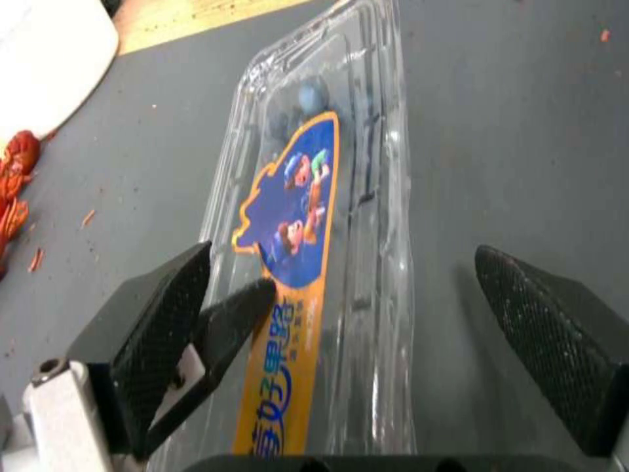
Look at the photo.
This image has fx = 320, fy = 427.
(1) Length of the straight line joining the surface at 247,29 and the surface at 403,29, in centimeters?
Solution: approx 17.2 cm
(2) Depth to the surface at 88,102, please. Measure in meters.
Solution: 0.413 m or so.
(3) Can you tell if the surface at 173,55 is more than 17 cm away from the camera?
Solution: Yes.
